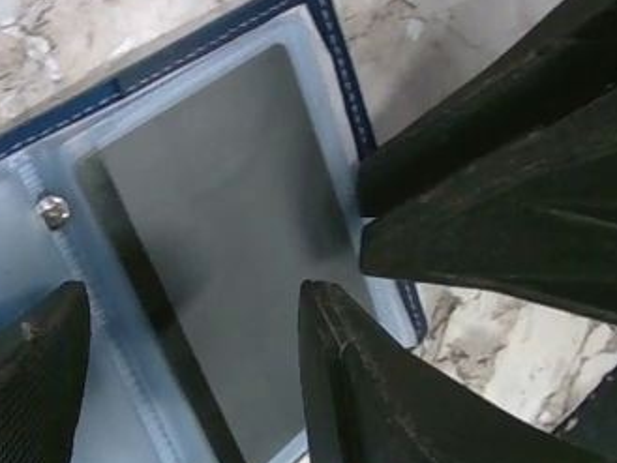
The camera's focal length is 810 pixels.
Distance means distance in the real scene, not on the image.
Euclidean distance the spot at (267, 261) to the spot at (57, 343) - 0.074 m
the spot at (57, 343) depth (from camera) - 0.114 m
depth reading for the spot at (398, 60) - 0.208 m
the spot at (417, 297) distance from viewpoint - 0.227 m
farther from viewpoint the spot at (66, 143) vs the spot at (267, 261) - the spot at (267, 261)
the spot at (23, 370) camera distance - 0.097 m
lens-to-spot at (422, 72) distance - 0.215 m
